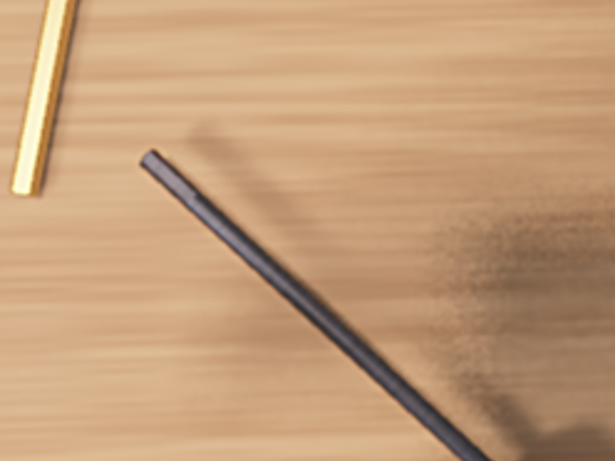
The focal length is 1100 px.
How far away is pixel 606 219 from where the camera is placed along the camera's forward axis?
7.27 inches

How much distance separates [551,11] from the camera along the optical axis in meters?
0.185

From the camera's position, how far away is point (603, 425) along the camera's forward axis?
18.4 centimetres

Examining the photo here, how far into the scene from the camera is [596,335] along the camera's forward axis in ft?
0.604

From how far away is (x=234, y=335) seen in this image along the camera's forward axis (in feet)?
0.598

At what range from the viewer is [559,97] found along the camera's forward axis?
185mm

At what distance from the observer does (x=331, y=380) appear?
18.3cm

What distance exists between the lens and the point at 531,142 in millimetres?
185

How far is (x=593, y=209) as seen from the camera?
0.606 feet
